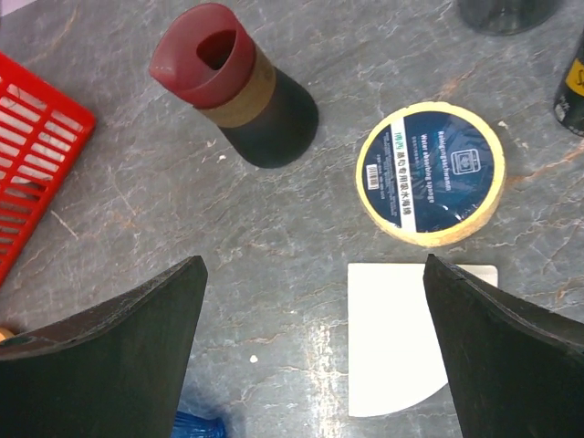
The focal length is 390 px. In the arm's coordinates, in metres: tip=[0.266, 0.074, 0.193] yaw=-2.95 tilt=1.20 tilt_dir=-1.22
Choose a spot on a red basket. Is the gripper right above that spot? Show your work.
Red basket: at (6, 145)
Going straight down, the gripper lands at: (400, 301)
Gap right in the picture ≈ -0.390 m
Gap up in the picture ≈ 0.171 m
Picture right, in the arm's axes = (cos(yaw), sin(yaw)) = (cos(-2.95), sin(-2.95)) = (-0.982, -0.190)
Picture up, in the arm's axes = (-sin(yaw), cos(yaw)) = (0.190, -0.982)
Move = gap right × picture right + gap up × picture up = -0.390 × (-0.982, -0.190) + 0.171 × (0.190, -0.982) = (0.415, -0.094) m
New position = tip + move = (0.266, 0.074) + (0.415, -0.094) = (0.681, -0.020) m
Length of the move = √(0.415² + (-0.094)²) = 0.426 m
Lined up (within 0.02 m)? 0.426 ≥ 0.02, so no
